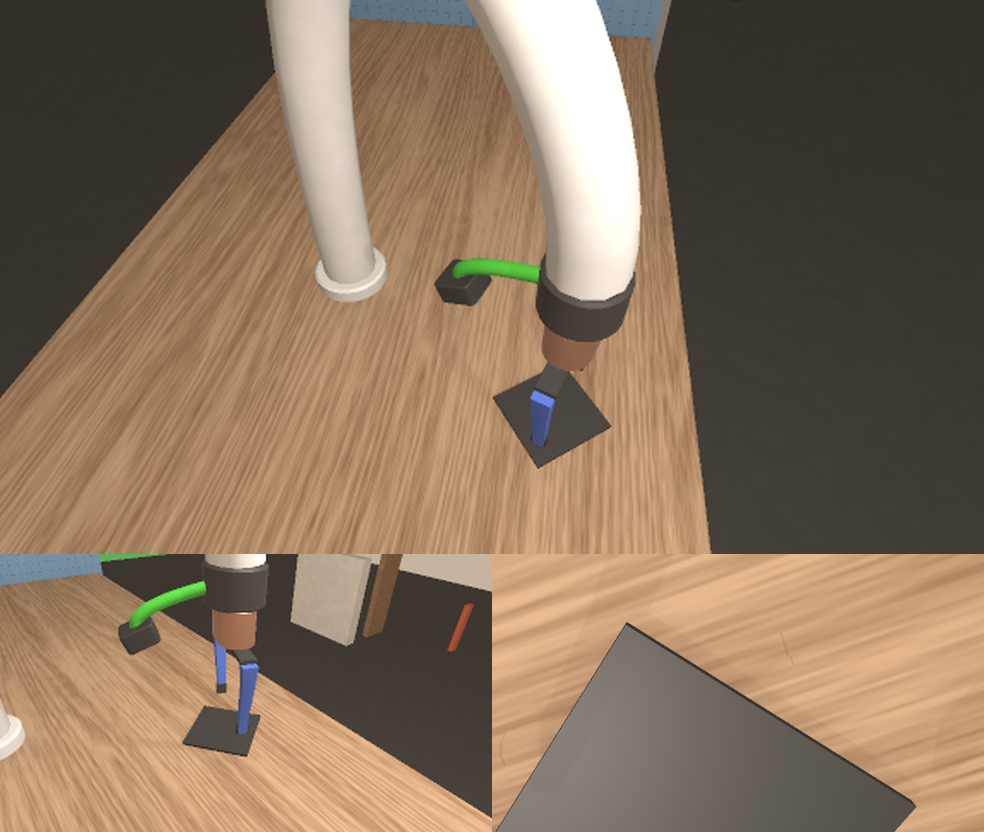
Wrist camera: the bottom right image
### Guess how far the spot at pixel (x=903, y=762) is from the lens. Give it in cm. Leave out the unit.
17.1

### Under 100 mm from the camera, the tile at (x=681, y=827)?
No

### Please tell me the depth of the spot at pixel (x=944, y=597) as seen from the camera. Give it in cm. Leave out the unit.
15.8

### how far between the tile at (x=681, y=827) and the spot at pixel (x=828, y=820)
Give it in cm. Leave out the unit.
4.0

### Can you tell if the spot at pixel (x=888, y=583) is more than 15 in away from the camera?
No

